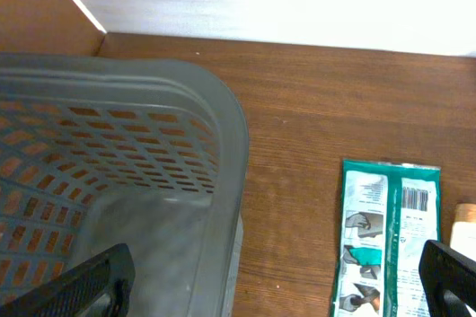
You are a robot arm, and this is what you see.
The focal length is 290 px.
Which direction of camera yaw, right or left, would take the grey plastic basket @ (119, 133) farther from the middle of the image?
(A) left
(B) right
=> (B)
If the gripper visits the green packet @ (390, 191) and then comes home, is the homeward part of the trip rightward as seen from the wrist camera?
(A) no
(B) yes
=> (A)
